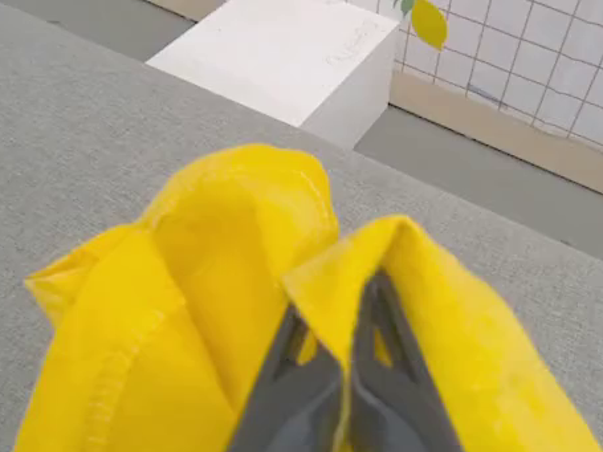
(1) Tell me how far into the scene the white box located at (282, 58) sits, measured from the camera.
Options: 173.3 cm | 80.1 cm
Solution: 80.1 cm
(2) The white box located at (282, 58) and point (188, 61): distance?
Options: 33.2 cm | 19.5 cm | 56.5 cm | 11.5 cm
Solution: 11.5 cm
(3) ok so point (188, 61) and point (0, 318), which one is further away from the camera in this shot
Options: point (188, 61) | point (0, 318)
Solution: point (188, 61)
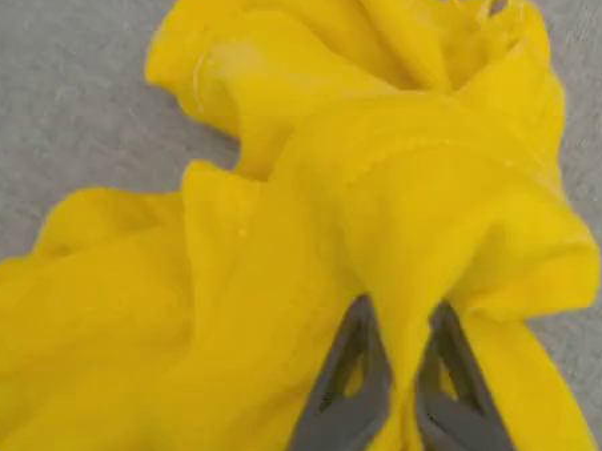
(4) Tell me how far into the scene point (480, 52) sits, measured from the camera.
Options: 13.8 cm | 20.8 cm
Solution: 13.8 cm
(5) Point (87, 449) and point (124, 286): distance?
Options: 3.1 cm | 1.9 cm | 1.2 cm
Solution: 3.1 cm
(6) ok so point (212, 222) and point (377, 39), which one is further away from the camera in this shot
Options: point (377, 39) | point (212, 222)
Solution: point (377, 39)
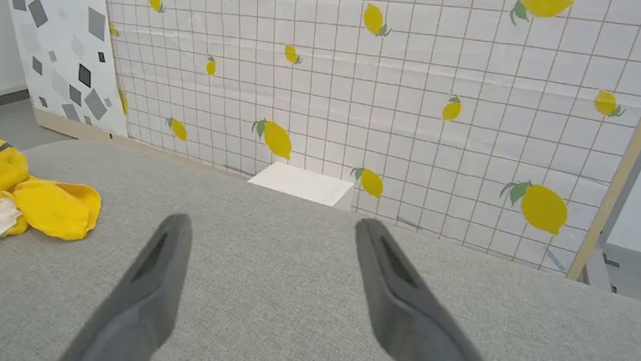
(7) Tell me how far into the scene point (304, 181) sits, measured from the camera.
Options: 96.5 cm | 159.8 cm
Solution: 96.5 cm
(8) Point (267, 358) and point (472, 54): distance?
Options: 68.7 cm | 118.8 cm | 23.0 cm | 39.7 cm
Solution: 68.7 cm
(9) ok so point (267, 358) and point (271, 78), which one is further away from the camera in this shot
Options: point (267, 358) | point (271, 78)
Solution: point (271, 78)
